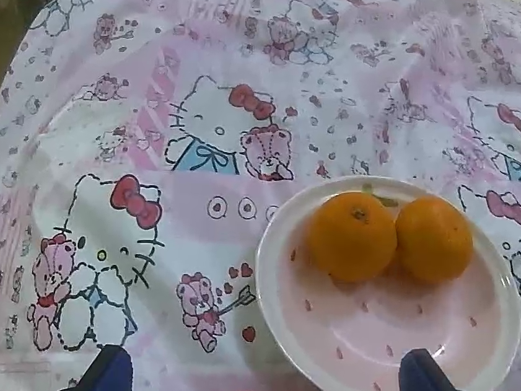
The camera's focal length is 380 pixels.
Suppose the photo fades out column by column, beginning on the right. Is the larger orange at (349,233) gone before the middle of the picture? yes
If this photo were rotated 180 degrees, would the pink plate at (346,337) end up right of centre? no
